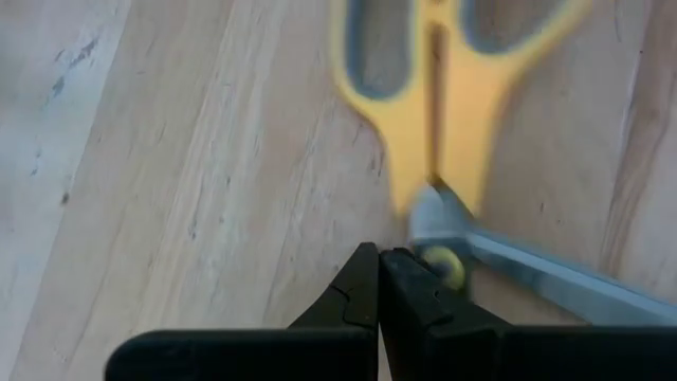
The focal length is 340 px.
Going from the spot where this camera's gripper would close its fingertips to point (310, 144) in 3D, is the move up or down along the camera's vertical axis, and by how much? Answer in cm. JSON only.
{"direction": "up", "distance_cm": 3.3}

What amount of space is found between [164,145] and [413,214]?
0.078 m

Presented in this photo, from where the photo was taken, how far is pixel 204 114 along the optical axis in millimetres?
104

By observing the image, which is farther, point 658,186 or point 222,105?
point 222,105

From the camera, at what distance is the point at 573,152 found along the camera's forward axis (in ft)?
0.278

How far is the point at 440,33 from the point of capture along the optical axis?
90 mm

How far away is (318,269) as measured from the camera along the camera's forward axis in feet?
0.310

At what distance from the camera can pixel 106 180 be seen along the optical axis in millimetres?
110

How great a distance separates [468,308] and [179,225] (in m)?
0.083

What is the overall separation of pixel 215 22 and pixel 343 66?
44 mm

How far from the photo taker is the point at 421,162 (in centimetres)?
9.1

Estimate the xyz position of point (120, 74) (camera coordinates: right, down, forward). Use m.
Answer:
(-0.073, -0.039, 0.111)

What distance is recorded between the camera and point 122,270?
4.18 inches

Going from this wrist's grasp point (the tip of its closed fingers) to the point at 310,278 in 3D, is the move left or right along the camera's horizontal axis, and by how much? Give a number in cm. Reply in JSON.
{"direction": "left", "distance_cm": 1.9}

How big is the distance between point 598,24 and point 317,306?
9.6 cm

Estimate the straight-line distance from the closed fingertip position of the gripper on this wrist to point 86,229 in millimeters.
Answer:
93

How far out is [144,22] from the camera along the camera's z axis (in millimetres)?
111

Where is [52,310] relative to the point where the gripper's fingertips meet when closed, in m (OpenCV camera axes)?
(-0.104, 0.019, 0.001)

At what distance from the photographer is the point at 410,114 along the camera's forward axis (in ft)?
0.299

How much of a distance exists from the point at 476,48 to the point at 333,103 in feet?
0.132

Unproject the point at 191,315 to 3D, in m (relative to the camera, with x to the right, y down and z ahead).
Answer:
(-0.044, 0.036, 0.100)

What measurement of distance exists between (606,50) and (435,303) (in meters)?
0.076

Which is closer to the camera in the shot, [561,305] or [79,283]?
[561,305]

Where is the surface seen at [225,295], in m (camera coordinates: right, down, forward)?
(-0.033, 0.029, 0.098)
